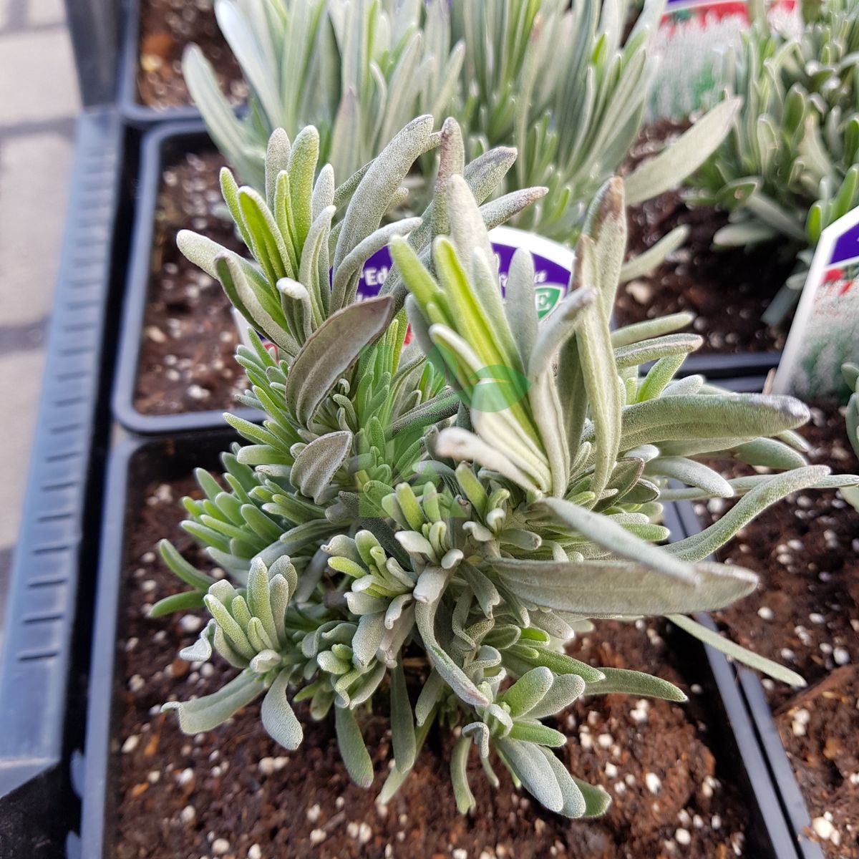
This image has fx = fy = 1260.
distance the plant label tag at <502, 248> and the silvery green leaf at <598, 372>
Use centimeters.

Roughly 7.0 centimeters.

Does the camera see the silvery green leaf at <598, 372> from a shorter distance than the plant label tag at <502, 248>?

Yes.

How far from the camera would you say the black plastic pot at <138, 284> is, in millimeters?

Approximately 286 millimeters.

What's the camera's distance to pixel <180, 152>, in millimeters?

Looks like 323 millimeters.

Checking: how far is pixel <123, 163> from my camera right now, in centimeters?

It's 31.6 centimeters away.

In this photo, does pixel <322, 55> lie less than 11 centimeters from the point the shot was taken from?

No.

